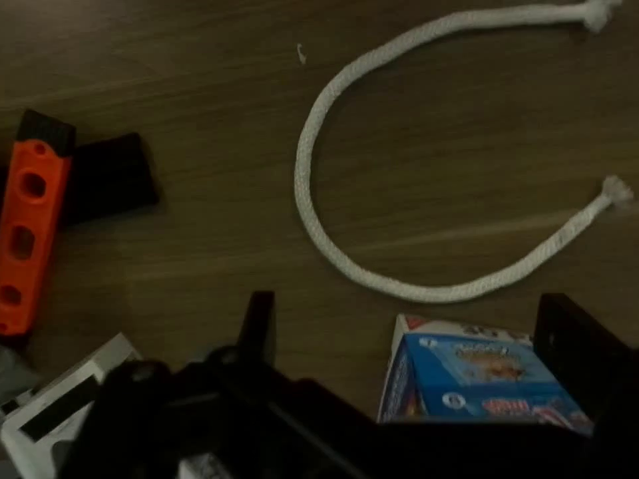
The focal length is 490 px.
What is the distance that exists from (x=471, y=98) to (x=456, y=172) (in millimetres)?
64

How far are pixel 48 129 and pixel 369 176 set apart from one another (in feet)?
0.90

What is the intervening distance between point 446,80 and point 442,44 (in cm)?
2.9

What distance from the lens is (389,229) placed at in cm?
45.0

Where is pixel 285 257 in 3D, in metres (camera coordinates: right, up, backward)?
(-0.032, -0.017, -0.462)

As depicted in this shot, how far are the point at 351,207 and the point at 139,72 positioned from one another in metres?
0.22

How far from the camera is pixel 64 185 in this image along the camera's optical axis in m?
0.43

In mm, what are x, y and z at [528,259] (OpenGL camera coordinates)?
(189, -18, -442)

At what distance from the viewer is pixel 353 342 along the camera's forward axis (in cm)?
47.8

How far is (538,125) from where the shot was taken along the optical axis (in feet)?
1.39

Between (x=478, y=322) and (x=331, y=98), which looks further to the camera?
(x=478, y=322)

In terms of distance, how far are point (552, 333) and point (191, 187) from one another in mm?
363

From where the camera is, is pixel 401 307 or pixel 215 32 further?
pixel 401 307

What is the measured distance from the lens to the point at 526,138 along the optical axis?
0.42 m

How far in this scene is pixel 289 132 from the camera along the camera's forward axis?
0.43 meters

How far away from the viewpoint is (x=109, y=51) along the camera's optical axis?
1.403 feet

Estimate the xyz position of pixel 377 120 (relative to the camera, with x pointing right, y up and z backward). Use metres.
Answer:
(0.051, 0.104, -0.429)

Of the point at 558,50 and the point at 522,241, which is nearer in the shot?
the point at 558,50

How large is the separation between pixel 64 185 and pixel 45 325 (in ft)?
0.51

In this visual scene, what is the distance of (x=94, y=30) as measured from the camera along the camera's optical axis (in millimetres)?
424

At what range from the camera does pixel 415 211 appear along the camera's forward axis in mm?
446
